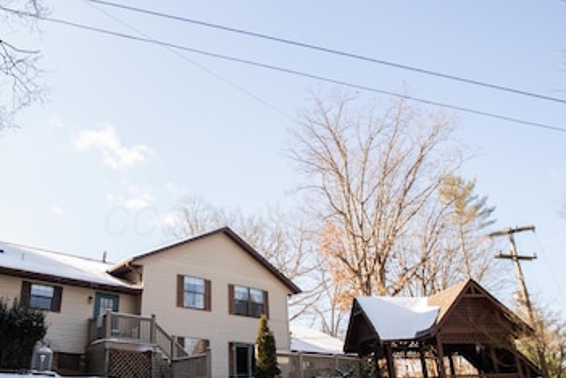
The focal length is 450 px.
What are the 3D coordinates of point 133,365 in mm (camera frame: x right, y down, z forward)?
(-5373, 6304, 15146)

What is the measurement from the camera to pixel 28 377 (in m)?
11.5

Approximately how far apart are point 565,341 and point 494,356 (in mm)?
4054

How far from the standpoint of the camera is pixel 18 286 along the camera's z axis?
15.1 meters

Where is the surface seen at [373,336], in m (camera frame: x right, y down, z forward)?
(3.31, 5.68, 17.84)

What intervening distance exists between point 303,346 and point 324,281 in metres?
7.16

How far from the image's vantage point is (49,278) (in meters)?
15.6

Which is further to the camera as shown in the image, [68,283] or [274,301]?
[274,301]

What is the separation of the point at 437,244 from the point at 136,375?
19650 mm

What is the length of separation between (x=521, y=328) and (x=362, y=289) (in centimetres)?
974

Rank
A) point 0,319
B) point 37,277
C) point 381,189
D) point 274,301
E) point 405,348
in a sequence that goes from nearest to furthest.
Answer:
point 0,319 < point 37,277 < point 405,348 < point 274,301 < point 381,189

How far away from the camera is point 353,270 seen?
27.2 m

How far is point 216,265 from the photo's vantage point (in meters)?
20.8

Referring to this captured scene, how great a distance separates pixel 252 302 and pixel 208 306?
2.49 metres

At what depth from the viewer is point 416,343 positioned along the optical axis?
741 inches

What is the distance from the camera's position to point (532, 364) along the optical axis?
17.5 meters

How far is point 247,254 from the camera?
2222 cm

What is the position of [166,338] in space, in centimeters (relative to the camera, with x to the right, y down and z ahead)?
(-436, 556, 1608)

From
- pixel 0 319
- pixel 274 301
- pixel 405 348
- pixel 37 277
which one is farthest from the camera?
pixel 274 301

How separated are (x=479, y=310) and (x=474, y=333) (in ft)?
3.06

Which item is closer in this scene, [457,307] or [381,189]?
[457,307]

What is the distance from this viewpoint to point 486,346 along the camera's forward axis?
718 inches

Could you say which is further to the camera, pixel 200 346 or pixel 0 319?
pixel 200 346
